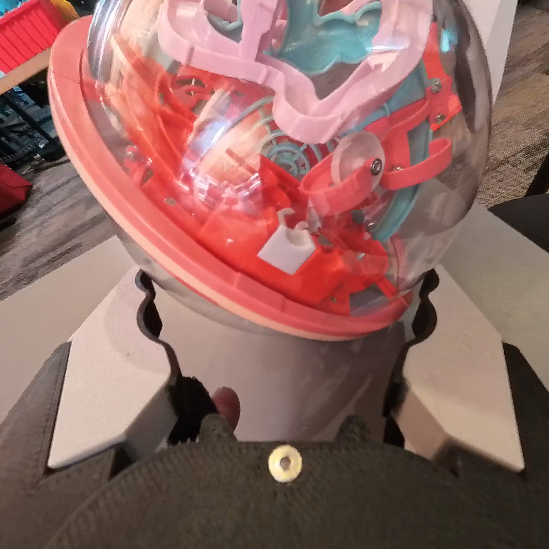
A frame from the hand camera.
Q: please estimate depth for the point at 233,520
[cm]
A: The depth is 4.2 cm.
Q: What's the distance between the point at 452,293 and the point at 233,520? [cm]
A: Roughly 9.5 cm.
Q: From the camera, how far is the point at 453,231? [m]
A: 0.096 m, roughly.
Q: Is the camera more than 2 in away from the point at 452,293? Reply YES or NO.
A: YES
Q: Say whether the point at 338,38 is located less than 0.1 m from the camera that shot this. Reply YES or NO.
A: YES
